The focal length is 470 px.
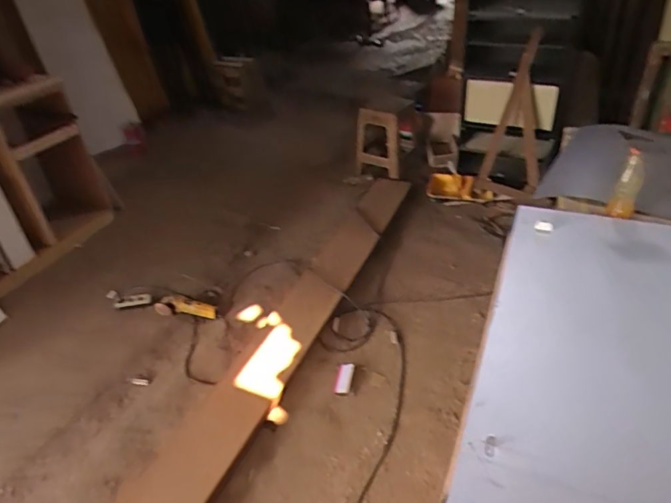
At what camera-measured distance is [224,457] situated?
5.611ft

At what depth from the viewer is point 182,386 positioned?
1986mm

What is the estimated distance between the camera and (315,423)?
180.3 centimetres

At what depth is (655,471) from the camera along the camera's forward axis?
0.692 meters

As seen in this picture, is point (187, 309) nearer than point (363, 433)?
No

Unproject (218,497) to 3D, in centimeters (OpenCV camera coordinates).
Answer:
(-39.1, 82.6, 157.1)

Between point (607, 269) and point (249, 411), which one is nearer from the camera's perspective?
point (607, 269)

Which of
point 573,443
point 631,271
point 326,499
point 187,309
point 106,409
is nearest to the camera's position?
point 573,443

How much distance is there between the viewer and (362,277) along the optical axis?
101.85 inches

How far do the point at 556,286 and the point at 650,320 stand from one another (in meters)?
0.188

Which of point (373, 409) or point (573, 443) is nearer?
point (573, 443)

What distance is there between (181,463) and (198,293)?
43.92 inches

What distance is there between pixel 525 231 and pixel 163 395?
61.95 inches

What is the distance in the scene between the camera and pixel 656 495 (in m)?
0.665

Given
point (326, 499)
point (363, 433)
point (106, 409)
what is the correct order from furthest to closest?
1. point (106, 409)
2. point (363, 433)
3. point (326, 499)

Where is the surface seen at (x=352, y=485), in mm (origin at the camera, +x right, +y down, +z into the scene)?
(59, 796, 1593)

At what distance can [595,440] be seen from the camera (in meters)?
0.733

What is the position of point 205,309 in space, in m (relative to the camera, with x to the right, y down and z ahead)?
(-0.680, 0.306, 2.452)

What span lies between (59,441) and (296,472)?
0.973m

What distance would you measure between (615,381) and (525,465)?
246 millimetres

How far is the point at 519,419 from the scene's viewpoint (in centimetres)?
74.8

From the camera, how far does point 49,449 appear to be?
1.826 m

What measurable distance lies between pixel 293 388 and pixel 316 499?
475mm
